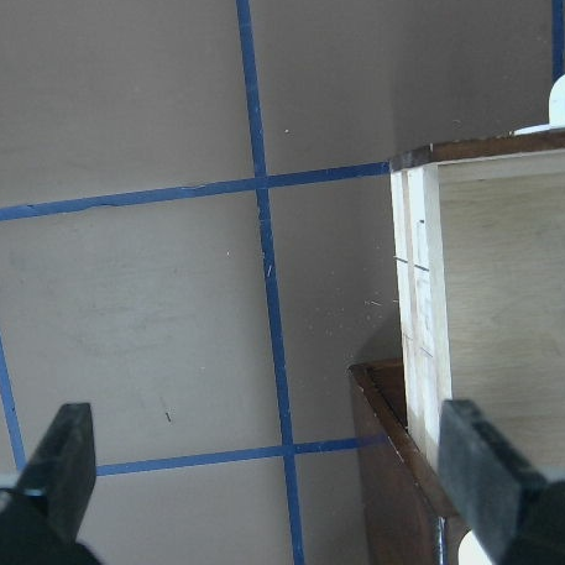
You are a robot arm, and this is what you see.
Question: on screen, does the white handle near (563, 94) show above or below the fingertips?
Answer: above

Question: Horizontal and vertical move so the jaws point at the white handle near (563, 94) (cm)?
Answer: right: 17.0, then up: 9.8

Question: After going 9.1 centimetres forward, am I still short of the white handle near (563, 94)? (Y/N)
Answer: Y

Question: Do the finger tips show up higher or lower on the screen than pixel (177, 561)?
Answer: higher

